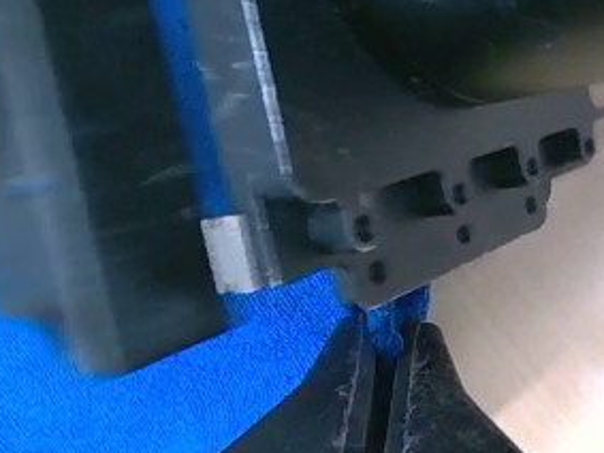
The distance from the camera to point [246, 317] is 204mm.
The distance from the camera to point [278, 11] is 92mm.
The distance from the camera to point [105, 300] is 102mm.
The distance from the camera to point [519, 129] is 126mm.
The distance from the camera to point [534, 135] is 129mm.
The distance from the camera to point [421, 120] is 110mm.
